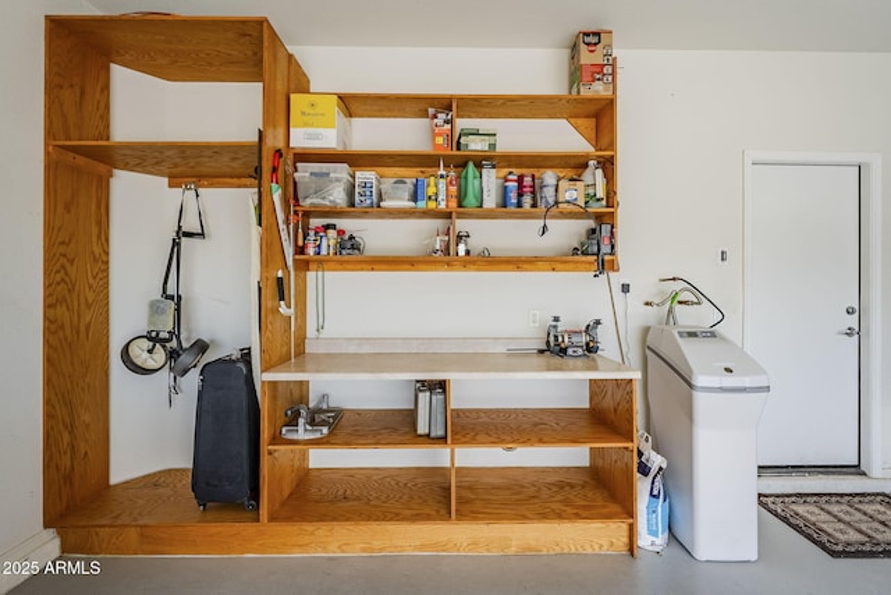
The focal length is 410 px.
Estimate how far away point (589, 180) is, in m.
2.314
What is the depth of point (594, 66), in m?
2.289
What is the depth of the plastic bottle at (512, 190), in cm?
231.1
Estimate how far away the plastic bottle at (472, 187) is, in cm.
224.2
